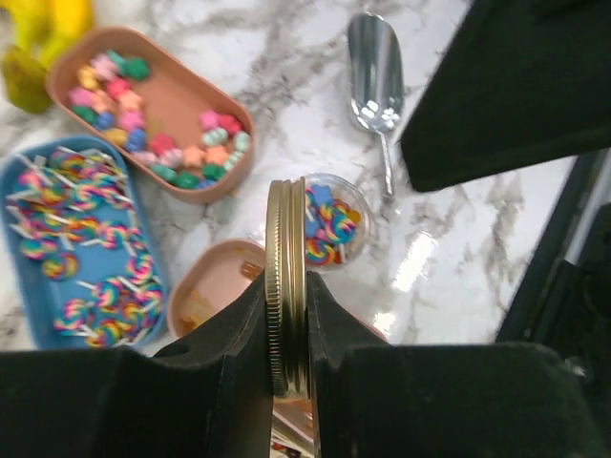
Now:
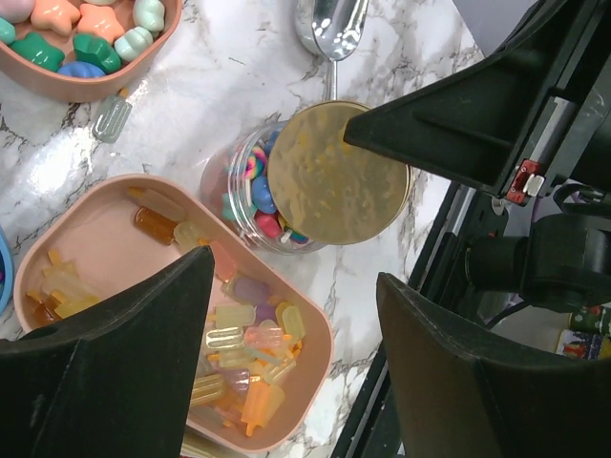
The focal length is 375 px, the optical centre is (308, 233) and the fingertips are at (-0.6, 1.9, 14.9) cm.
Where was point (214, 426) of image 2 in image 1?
[301, 426]
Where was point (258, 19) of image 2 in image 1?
[322, 120]
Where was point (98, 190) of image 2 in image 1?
[211, 251]
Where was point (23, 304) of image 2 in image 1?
[175, 325]
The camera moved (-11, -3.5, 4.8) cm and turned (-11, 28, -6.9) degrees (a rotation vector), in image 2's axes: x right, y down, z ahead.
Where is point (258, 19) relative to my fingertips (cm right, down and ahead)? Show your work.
In image 1: (322, 120)
Lens distortion: small
Corrected for the turn = (322, 120) rotated by (11, -28, 6.9) degrees = (141, 8)
Parallax in x = 141 − 258 = -117 px
Pixels from centre = 141 − 308 = -167 px
Depth = (focal length × move right − pixels from centre × move ahead) ÷ parallax = (375 × (-11) − (-167) × 4.8) ÷ (-117) = (-4125 − (-801.6)) ÷ (-117) = -3323.4 ÷ (-117) = 28.4 cm
Right of the camera ≈ -3.8 cm
Down from the camera ≈ -16.4 cm
From the fingertips = (right, down, depth) − fingertips = (-3.8, -16.4, 28.4) − (-0.6, 1.9, 14.9) = (-3.2, -18.3, 13.5) cm
If I closed now, would that point be between the fingertips? no
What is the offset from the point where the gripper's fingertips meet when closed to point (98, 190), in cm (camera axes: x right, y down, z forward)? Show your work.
In image 1: (211, 251)
Lens distortion: small
Corrected for the turn = (211, 251) rotated by (11, -28, 6.9) degrees = (-36, 142)
Parallax in x = -36 − 98 = -134 px
Pixels from centre = -36 − 308 = -344 px
Depth = (focal length × move right − pixels from centre × move ahead) ÷ parallax = (375 × (-11) − (-344) × 4.8) ÷ (-134) = (-4125 − (-1651.2)) ÷ (-134) = -2473.8 ÷ (-134) = 18.5 cm
Right of the camera = (x − centre x) × depth ÷ focal length = (98 − 308) × 18.5 ÷ 375 = -10.4 cm
Down from the camera = (y − centre y) × depth ÷ focal length = (190 − 233) × 18.5 ÷ 375 = -2.1 cm
From the fingertips = (right, down, depth) − fingertips = (-10.4, -2.1, 18.5) − (-0.6, 1.9, 14.9) = (-9.8, -4.0, 3.6) cm
If I closed now, would that point be between the fingertips? no
